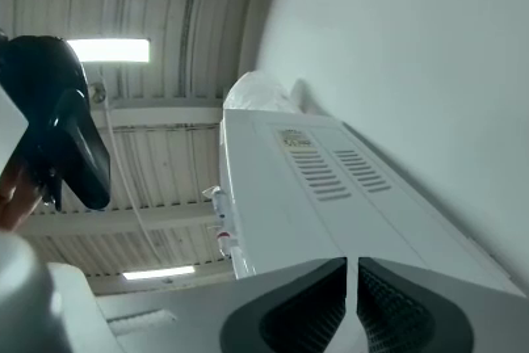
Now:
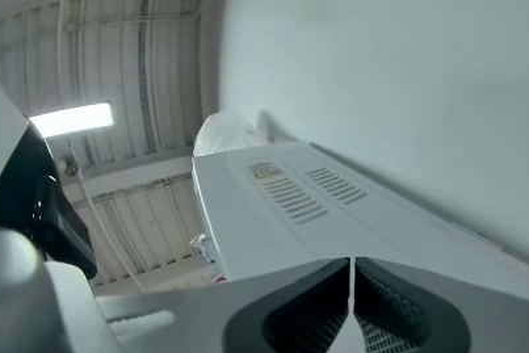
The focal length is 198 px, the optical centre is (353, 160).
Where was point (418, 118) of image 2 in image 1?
[462, 125]
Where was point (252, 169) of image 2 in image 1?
[282, 135]
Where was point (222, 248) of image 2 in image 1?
[239, 209]
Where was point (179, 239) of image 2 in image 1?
[188, 184]
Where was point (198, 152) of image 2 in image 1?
[229, 106]
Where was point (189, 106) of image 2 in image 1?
[227, 60]
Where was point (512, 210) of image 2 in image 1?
out of view
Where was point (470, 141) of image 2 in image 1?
[510, 162]
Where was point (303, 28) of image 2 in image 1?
[362, 6]
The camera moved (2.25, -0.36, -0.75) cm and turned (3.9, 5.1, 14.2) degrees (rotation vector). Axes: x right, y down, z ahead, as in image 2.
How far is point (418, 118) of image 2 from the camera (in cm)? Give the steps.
In image 1: (462, 125)
Lens distortion: too large to triangulate
Estimated depth ≈ 30.4 cm
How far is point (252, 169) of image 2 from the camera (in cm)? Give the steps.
In image 1: (282, 135)
Lens distortion: too large to triangulate
Estimated depth ≈ 34.1 cm
